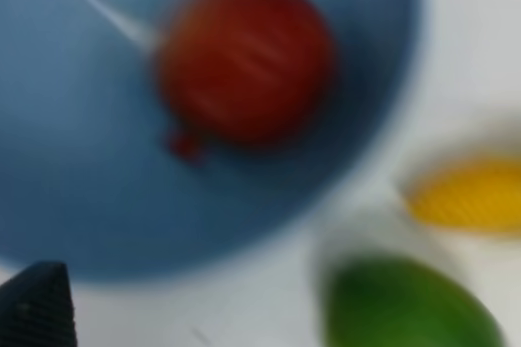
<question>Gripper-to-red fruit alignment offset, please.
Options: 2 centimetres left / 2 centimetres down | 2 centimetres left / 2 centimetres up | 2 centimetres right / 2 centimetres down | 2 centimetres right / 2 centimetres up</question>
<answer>2 centimetres left / 2 centimetres up</answer>
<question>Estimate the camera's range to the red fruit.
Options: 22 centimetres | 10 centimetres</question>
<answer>22 centimetres</answer>
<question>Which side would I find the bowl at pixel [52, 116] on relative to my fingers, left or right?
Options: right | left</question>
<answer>left</answer>
